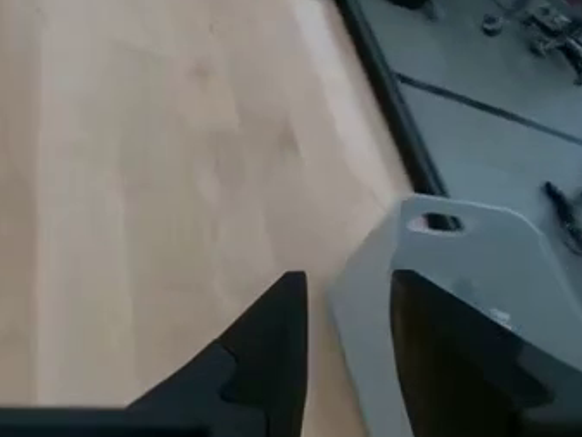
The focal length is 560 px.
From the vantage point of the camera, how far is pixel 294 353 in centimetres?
7.6

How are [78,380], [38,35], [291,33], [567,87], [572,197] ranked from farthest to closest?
[567,87] → [572,197] → [291,33] → [38,35] → [78,380]

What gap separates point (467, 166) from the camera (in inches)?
89.43

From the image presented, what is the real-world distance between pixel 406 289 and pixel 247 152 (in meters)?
0.30

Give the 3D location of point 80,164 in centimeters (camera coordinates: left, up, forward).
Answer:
(11.8, 3.0, 31.1)

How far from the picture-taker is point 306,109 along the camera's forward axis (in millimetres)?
454

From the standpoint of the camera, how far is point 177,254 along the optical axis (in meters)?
0.31

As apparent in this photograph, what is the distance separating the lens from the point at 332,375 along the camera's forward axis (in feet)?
1.06

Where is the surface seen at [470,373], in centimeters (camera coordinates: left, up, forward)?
(-2.2, -1.9, 6.8)

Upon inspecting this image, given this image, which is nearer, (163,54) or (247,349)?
(247,349)

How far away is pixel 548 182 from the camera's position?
2577 mm

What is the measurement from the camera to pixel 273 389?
6.4cm

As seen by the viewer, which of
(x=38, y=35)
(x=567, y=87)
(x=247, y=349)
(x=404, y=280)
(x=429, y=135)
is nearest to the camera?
(x=247, y=349)

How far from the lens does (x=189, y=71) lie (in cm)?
40.4

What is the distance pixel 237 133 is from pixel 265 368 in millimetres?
338

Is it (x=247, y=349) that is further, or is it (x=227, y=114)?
(x=227, y=114)

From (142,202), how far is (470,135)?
91.93 inches

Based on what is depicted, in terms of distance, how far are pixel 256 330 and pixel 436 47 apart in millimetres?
2954

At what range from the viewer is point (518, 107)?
2917mm

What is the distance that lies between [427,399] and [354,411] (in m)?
0.25

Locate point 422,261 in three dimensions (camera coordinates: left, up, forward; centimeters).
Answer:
(-9.2, -3.0, 39.5)

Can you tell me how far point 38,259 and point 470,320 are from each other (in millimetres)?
238

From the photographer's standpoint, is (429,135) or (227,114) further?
(429,135)
